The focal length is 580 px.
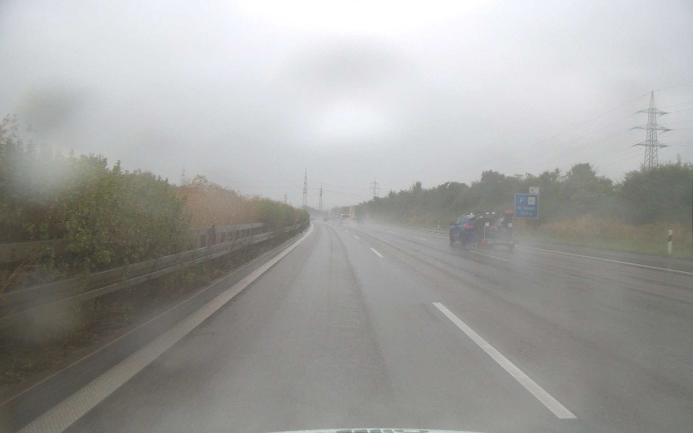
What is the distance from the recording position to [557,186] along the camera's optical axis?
161ft

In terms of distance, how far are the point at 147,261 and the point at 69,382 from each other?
4.22m

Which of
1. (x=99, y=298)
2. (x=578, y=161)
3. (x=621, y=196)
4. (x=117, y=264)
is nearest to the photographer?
(x=99, y=298)

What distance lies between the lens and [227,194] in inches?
756

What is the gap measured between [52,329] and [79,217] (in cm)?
132

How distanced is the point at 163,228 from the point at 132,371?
3957 mm

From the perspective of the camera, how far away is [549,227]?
49.2 metres

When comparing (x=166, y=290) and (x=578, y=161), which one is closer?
(x=166, y=290)

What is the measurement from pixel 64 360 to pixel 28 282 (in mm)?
962

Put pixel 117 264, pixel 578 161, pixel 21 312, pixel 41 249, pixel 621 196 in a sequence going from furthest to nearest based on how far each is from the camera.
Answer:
pixel 578 161 → pixel 621 196 → pixel 117 264 → pixel 41 249 → pixel 21 312

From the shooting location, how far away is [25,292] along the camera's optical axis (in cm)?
565

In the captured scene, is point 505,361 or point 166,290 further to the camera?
point 166,290

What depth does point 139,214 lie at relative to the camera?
7.99m

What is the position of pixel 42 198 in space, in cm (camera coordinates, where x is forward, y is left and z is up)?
(623, 331, 15)

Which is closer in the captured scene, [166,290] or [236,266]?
[166,290]

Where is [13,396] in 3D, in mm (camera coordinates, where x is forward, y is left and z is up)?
(4728, 2747, -1415)

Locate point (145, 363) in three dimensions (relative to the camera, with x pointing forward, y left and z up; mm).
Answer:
(6029, 2136, -1484)

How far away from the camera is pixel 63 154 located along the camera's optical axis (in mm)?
6388

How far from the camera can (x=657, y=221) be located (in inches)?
1333

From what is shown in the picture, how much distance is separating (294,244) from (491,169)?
81.5 feet

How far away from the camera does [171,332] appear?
761 centimetres

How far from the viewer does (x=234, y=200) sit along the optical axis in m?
20.2

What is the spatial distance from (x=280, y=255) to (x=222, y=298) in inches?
452
